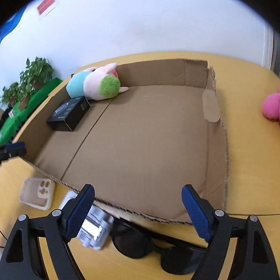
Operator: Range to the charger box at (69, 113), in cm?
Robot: 28.9 cm
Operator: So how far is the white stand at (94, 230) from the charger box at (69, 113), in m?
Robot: 0.265 m
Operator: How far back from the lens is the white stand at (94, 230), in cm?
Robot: 14.5 cm
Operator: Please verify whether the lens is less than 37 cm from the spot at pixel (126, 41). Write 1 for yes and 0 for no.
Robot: 0
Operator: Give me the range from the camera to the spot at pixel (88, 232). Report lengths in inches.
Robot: 5.7 in
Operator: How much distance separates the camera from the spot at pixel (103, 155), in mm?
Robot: 241 mm
